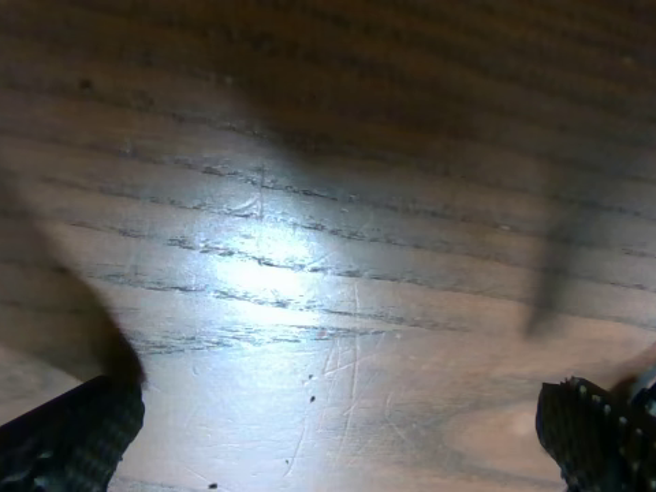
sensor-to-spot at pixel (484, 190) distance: 3 inches.
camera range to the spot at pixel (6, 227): 3 inches.
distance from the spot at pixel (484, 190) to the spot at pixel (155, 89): 2 inches.
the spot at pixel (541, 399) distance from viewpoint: 4 inches.
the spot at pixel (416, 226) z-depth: 3 inches.
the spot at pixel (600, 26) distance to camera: 3 inches.
